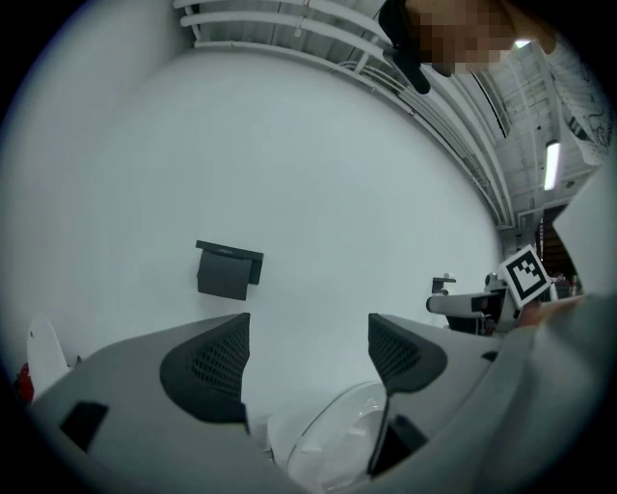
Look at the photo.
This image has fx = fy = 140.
1. how far away is the black fixture near x=227, y=270 from the camera in this shot
Answer in mm. Leave out the unit.
325
2. Distance between the spot at pixel x=334, y=229 and the black fixture near x=227, y=270 please
Answer in mm. Leave out the unit.
383
3. What depth does the camera see the spot at pixel x=394, y=226 at, in mm? Leave out the unit.
646
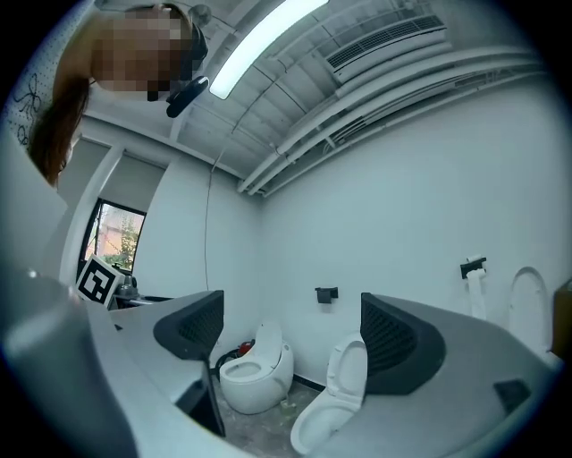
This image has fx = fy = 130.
4. how far away is the spot at pixel x=251, y=289 from the camera in this shot
Answer in mm. Leave out the unit.
1726
5. Distance between the spot at pixel x=251, y=289 and the spot at pixel x=219, y=267 please
Answer in mm. Leave out the unit.
536
6. What depth does the camera see the spot at pixel x=222, y=194 at, in mm? Leave out the unit.
1844
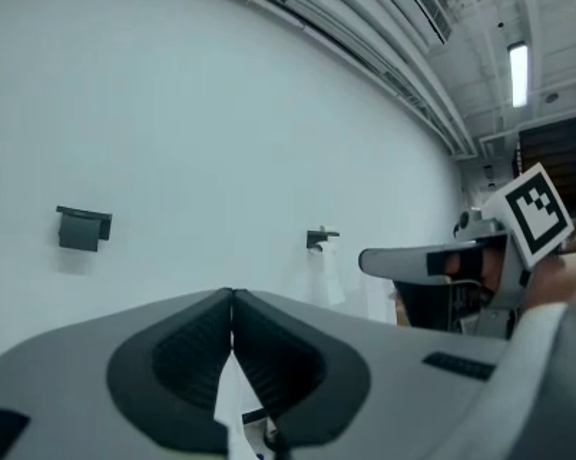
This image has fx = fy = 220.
7. how far away is the spot at pixel x=262, y=149 from the camera in this shot
Answer in mm. Leave out the unit.
1015
8. Distance between the small dark holder near x=82, y=228 and the spot at pixel x=27, y=115 please
Answer in mm. Leave out the unit.
512
9. What depth does the camera see the spot at pixel x=151, y=22 at, in mm? Leave out the unit.
582
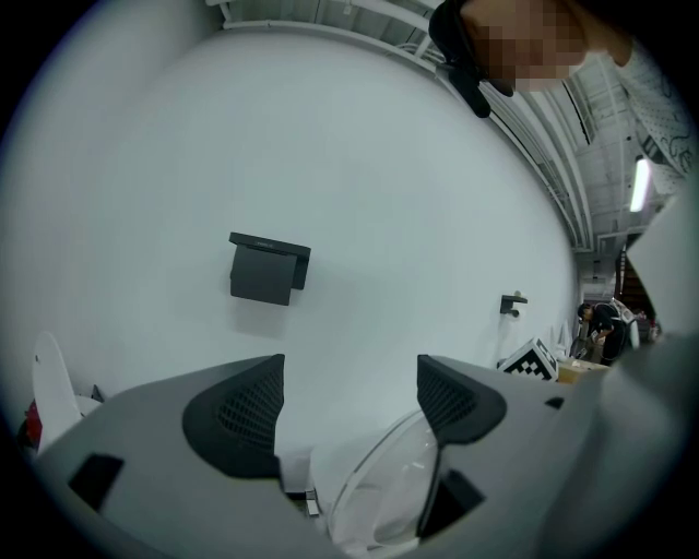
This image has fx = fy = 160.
10. how far away is the black box near x=269, y=269 from the camera in this shot
Answer in mm. Leave out the unit.
314
11. Distance between the spot at pixel x=351, y=180 and the black box near x=269, y=269 please
Answer in mm. Leave out the unit.
362
12. What depth does the camera see the spot at pixel x=289, y=307 at, in mm? Leave out the unit.
419
